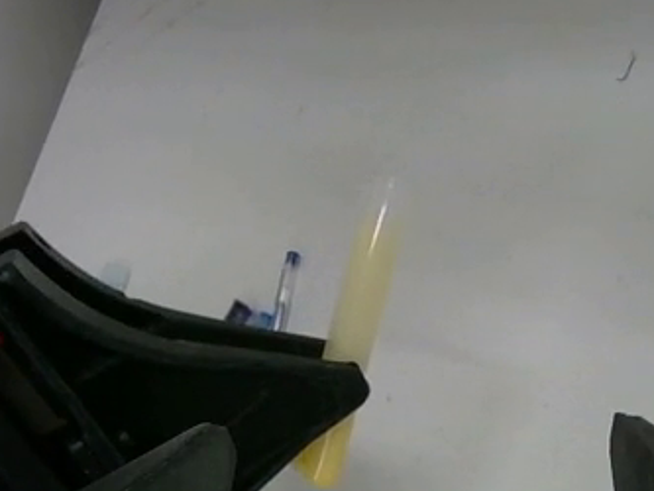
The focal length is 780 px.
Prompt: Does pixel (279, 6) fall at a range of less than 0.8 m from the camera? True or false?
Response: True

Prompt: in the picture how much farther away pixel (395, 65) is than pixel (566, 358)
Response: 0.146 m

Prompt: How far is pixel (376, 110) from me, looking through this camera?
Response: 0.525 m

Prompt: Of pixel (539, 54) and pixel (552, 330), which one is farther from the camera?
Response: Pixel (539, 54)

